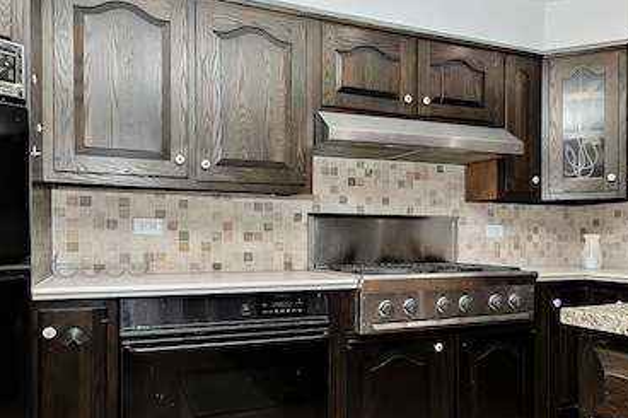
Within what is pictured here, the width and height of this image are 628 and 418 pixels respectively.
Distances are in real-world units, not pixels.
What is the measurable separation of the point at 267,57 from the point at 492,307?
152cm

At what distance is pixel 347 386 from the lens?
2.21 metres

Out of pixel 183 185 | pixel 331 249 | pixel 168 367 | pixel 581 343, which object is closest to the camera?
pixel 581 343

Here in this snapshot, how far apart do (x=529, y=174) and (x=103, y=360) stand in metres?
2.28

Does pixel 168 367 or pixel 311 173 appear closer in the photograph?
pixel 168 367

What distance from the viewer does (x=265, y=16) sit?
248 cm

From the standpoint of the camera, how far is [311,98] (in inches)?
99.7

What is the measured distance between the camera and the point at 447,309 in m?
2.35

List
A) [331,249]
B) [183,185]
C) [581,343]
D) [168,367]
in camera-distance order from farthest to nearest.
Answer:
1. [331,249]
2. [183,185]
3. [168,367]
4. [581,343]

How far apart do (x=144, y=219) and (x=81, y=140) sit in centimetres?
49

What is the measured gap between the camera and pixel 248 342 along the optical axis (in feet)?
6.78

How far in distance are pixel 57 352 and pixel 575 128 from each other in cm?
270

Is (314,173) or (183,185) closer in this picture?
(183,185)

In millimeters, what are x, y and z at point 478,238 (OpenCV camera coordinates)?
(982, 175, 3181)

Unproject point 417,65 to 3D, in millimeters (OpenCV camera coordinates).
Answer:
(513, -698, 2717)

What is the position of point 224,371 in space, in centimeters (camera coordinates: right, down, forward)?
(-33, 61, 203)

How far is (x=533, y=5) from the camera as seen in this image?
299 cm

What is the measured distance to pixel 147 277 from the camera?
7.62ft

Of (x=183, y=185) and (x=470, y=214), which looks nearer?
(x=183, y=185)

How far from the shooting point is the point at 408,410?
7.55 ft

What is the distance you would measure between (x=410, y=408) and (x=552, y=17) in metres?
2.22

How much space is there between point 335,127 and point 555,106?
1.37m

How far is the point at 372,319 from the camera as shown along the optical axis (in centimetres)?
223
